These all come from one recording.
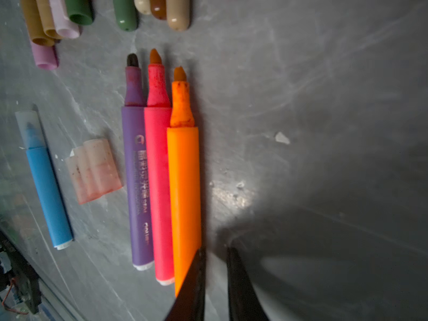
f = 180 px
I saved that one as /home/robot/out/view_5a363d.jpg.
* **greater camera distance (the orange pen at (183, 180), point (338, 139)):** The orange pen at (183, 180).
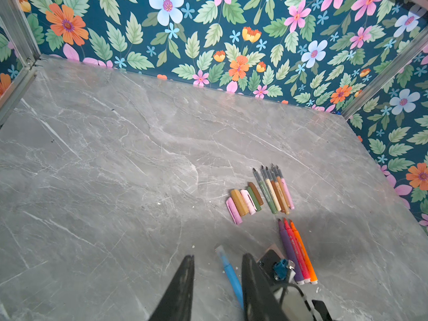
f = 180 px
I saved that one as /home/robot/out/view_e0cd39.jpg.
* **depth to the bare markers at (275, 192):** 0.452 m.
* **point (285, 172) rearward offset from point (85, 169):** 0.150 m.
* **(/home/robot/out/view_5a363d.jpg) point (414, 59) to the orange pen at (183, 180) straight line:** 0.090 m.
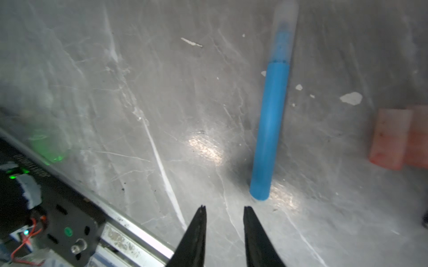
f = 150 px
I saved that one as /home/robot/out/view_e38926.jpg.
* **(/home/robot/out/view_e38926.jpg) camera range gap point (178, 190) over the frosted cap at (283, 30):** 0.035 m.
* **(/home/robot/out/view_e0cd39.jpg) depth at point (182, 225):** 0.356 m.
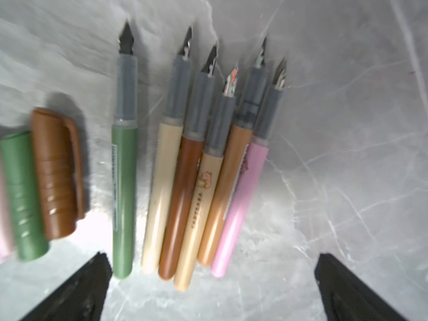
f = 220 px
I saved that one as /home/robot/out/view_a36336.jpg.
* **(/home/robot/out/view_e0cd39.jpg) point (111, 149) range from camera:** 0.405 m.
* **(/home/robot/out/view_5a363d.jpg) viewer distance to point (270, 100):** 0.074 m.
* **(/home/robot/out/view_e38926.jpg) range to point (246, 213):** 0.086 m.
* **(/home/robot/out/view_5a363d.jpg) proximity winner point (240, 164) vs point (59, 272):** Point (240, 164).
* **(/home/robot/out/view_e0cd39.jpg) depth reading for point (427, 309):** 0.401 m.
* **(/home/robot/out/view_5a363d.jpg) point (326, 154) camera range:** 0.068 m.
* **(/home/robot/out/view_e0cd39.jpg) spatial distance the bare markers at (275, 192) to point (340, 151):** 0.399 m.
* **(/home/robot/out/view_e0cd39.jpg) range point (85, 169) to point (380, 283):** 0.694 m.
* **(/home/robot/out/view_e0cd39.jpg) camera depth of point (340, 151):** 0.660 m.
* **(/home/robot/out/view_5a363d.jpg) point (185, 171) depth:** 0.087 m.
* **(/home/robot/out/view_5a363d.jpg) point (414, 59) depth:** 0.052 m.
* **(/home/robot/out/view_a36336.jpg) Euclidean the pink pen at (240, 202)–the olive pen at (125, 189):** 0.061 m.
